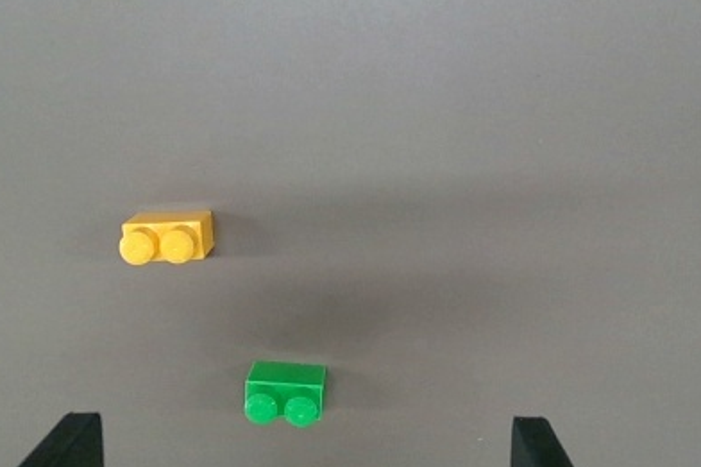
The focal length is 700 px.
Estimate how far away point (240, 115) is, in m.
0.559
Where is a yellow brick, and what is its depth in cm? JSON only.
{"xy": [168, 240], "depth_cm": 52.4}
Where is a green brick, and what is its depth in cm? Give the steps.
Position in the image: (285, 394)
Edge pixels: (246, 392), (324, 396)
Span in the image = √((324 - 246)² + (396 - 392)²) = 78 px
Physical span ≈ 6.4 cm
Distance = focal length · physical span / span in the image = 700 · 6.4 / 78 = 57.4 cm
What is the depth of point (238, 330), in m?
0.591
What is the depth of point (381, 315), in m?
0.586
